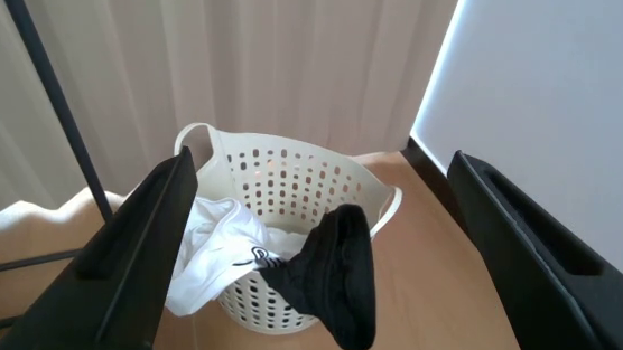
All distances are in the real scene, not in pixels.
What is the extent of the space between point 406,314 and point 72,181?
1013mm

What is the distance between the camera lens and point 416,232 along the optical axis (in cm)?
115.6

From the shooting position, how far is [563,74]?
790 millimetres

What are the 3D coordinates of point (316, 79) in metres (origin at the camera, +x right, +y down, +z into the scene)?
(0.013, -0.277, 1.064)

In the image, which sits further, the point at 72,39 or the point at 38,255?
the point at 38,255

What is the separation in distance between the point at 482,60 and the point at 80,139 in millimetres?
975

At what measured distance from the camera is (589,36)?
0.728 m

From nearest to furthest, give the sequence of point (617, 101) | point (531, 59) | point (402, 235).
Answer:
point (617, 101) < point (531, 59) < point (402, 235)

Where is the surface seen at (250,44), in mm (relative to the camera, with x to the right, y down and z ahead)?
(-154, -329, 911)

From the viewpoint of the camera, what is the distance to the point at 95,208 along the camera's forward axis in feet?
3.518

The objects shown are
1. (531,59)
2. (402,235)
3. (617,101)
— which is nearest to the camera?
(617,101)

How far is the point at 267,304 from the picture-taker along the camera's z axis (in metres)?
0.677

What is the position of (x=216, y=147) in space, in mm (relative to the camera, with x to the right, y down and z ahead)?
(-217, -64, 821)

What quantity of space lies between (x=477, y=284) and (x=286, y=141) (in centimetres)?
67.6

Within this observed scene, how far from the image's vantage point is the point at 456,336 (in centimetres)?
91.7

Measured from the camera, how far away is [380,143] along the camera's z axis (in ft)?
4.389

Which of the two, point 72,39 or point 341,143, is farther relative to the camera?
point 341,143

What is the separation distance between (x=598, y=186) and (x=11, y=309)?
133.7 centimetres

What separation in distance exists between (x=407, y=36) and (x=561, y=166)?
0.527 m

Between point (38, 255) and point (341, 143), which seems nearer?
point (38, 255)

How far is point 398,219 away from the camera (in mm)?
1188

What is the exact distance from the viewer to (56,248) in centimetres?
95.9

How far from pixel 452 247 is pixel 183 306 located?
0.845 meters
